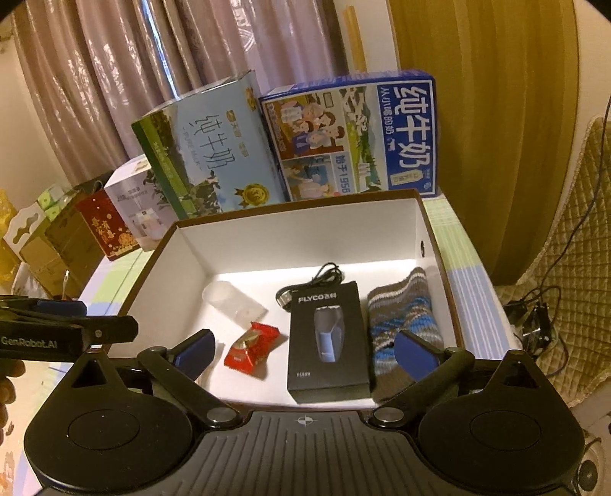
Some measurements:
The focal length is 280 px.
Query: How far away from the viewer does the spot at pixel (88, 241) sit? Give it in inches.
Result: 43.0
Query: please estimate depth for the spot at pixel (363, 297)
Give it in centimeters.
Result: 36.6
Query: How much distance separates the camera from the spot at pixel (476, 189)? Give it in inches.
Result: 22.7
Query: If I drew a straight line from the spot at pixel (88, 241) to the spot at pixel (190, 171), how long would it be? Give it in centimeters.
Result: 106.6
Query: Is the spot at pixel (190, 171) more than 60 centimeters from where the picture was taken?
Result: No
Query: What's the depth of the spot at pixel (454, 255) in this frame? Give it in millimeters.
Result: 380
